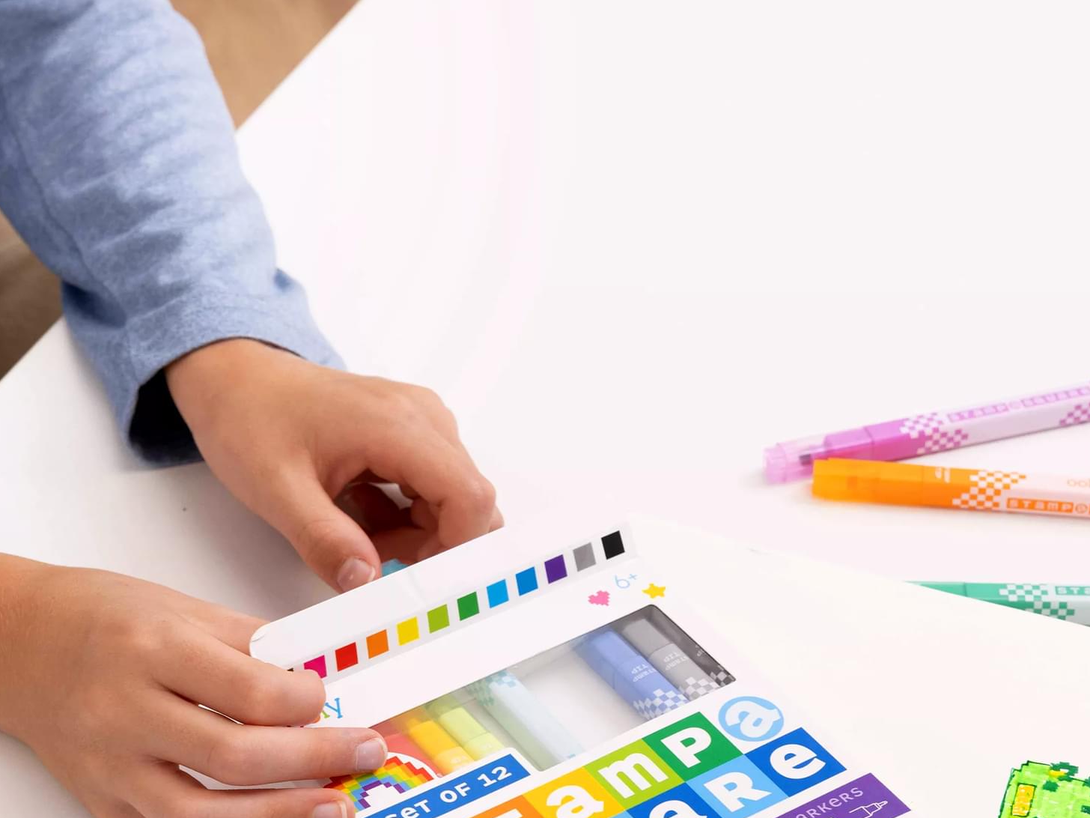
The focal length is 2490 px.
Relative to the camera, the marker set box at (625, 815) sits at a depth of 0.59 m.
